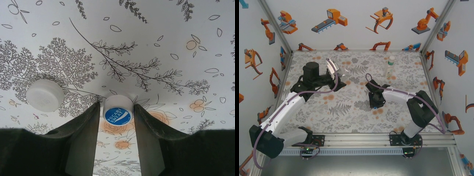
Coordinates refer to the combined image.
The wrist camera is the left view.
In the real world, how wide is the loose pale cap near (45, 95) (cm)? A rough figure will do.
About 3 cm across.
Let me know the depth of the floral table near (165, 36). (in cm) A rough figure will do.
Estimated at 11 cm.
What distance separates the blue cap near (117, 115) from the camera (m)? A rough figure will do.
Close to 0.14 m.
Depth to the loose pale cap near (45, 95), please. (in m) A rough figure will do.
I'd estimate 0.13 m.
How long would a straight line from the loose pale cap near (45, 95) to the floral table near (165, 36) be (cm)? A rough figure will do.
Straight line: 11 cm.
